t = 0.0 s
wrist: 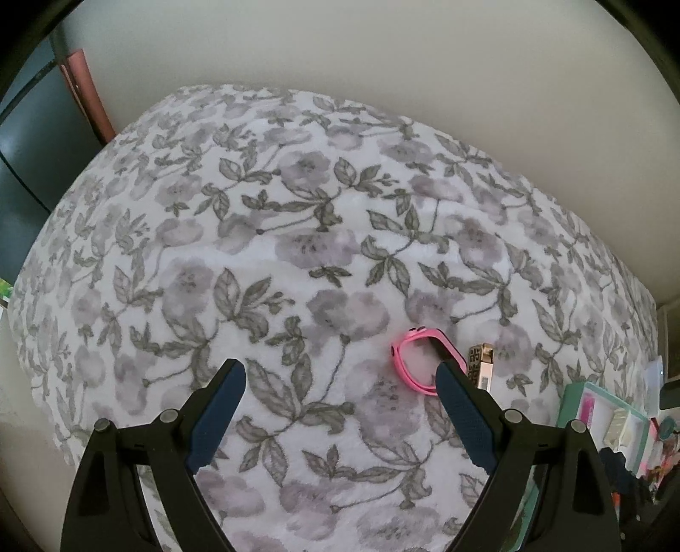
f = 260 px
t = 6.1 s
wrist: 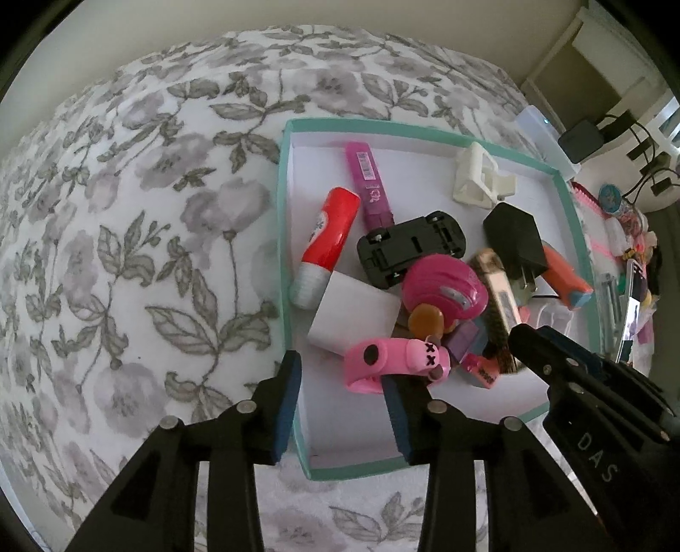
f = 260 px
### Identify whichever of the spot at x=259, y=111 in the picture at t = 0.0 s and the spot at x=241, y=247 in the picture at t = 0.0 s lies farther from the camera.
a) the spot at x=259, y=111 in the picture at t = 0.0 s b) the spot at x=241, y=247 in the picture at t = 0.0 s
a

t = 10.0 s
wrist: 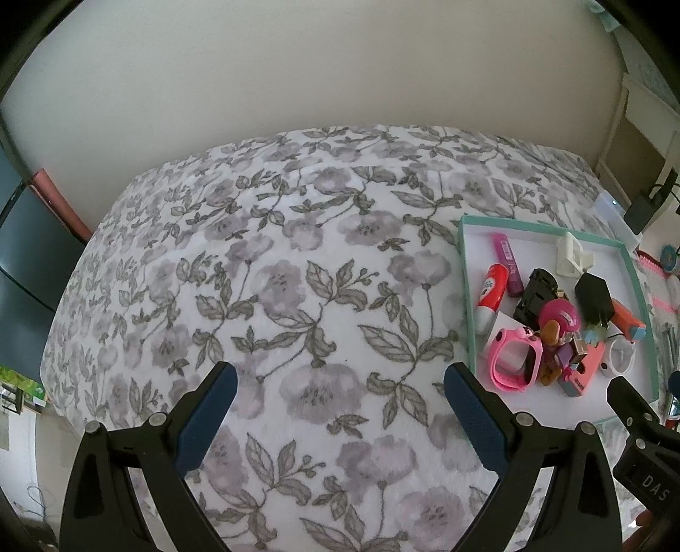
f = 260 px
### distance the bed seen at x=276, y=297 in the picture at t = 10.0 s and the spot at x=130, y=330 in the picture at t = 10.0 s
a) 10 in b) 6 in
a

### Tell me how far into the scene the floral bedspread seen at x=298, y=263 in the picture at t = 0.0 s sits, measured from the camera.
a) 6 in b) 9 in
b

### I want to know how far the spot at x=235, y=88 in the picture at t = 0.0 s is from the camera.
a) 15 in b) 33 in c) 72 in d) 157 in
a

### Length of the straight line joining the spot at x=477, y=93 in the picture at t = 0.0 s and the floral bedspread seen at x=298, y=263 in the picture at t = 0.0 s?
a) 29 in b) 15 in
b

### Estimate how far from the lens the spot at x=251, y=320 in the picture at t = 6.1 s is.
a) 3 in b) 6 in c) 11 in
b

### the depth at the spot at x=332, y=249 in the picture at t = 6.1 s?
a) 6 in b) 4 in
a

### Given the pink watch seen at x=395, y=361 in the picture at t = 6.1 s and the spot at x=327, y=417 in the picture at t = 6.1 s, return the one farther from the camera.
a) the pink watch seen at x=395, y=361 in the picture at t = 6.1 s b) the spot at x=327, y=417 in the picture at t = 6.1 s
b

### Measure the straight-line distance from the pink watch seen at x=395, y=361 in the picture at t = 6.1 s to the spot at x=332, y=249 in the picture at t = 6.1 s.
3 in

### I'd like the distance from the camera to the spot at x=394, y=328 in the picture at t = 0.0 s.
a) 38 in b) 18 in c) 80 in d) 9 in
d

